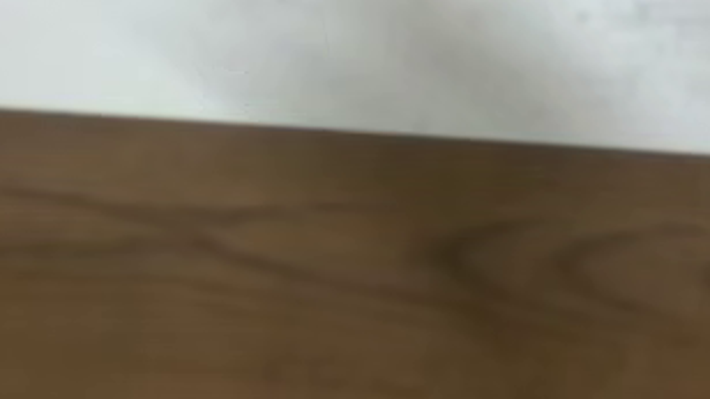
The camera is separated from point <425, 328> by 52.7 cm.
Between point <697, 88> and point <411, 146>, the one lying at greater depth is point <411, 146>.
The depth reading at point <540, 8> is 46.9 cm.
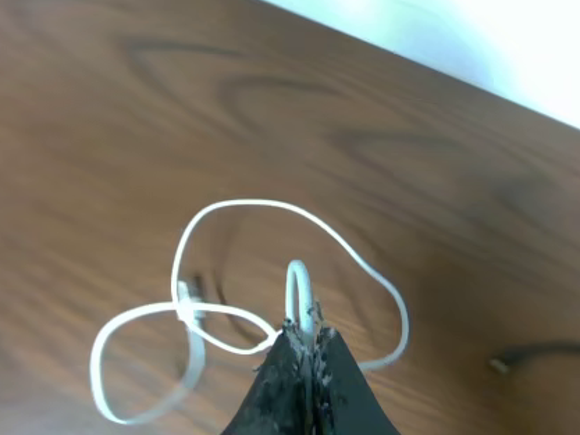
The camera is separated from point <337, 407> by 6.6 cm.
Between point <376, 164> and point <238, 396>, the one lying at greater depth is point <376, 164>.
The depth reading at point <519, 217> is 35.1 cm.
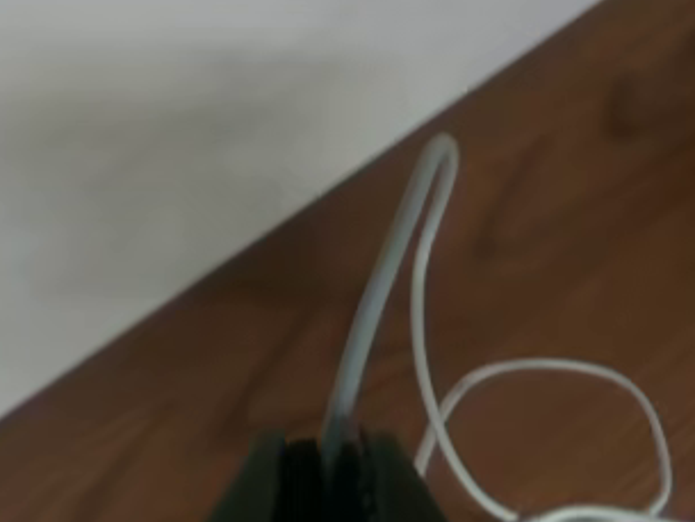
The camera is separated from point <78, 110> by 35.4 cm.
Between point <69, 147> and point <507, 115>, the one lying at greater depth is point <507, 115>.
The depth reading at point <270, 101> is 43.1 cm.
